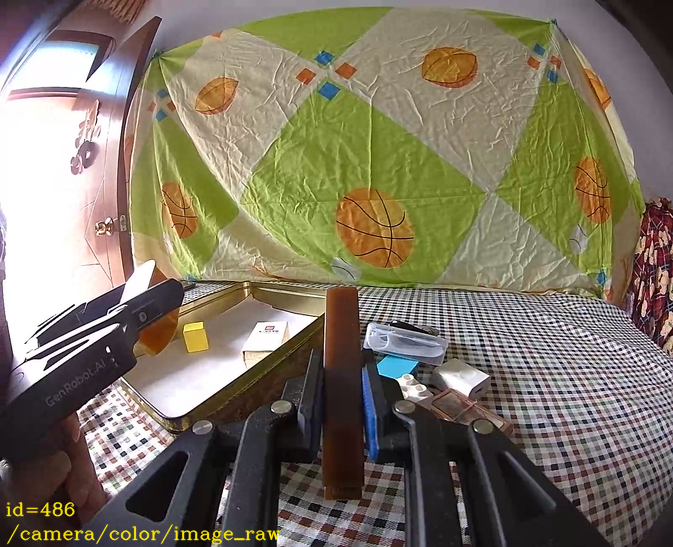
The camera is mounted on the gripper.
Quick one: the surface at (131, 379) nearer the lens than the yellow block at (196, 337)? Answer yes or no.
yes
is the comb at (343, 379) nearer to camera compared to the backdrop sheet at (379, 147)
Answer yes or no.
yes
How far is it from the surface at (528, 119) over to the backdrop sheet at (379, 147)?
About 35.0 cm.
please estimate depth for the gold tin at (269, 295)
About 42.0 cm.
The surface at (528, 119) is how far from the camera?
Looks like 34.7 cm.
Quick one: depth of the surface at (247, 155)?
It's about 49.5 cm away.
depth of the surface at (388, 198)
Approximately 46.9 cm.
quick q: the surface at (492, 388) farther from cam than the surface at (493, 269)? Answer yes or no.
no
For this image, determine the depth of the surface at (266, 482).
It's 4.8 cm away.
